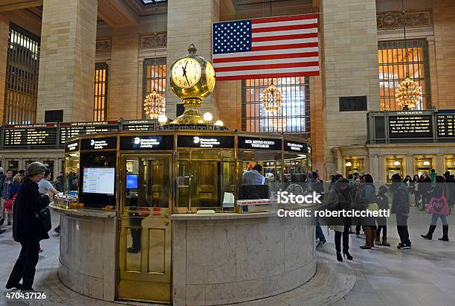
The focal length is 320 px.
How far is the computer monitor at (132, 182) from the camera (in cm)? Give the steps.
Edges: (131, 174), (131, 189)
True size ~ 19.4 cm
Apparent size = 189 - 174 = 15 px
Distance from the camera = focal length * true size / apparent size = 320 * 19.4 / 15 = 413.9 cm
